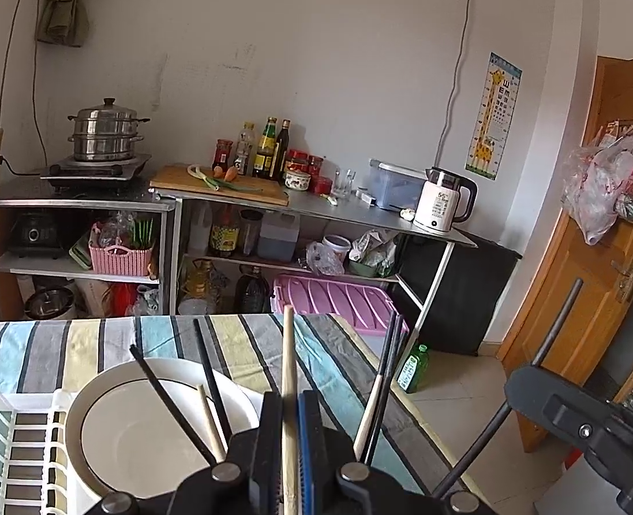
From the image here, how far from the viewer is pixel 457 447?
126.0 centimetres

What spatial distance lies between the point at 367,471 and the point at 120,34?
1650 mm

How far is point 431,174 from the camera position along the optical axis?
1.270m

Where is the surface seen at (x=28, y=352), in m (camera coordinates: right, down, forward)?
(-0.357, 0.104, 0.323)

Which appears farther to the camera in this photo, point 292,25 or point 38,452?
point 292,25

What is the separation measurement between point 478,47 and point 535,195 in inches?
33.49

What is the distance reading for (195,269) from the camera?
1438 millimetres

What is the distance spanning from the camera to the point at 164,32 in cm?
116.5

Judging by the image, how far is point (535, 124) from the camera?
168.8 centimetres

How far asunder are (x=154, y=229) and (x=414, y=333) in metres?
1.124

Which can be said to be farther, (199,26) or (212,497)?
(199,26)

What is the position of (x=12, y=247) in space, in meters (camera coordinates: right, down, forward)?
(-1.120, -0.090, 0.969)

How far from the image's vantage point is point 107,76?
45.69 inches

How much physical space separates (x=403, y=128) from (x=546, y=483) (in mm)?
1753

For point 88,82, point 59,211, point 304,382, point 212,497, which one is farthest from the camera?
point 88,82

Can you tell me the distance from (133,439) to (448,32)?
1.905 meters

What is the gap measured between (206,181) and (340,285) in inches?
32.14

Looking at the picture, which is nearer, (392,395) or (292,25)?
(392,395)

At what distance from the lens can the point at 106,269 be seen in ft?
3.399

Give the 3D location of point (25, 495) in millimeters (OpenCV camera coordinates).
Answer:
(-247, 192, 171)

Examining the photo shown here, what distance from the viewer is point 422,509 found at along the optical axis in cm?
6.2

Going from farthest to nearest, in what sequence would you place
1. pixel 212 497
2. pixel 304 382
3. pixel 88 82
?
pixel 88 82
pixel 304 382
pixel 212 497

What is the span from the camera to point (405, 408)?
422 millimetres
